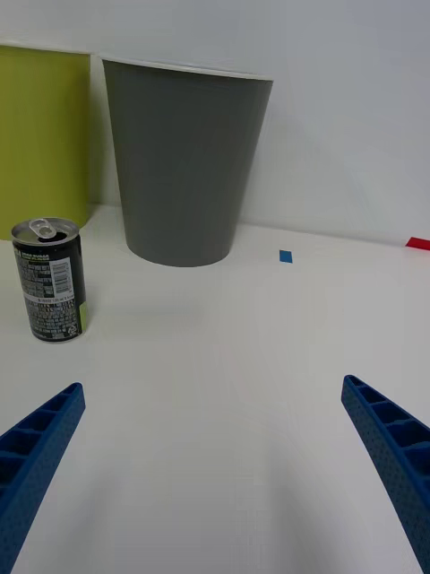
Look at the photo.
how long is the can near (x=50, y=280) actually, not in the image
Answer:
11.0 centimeters
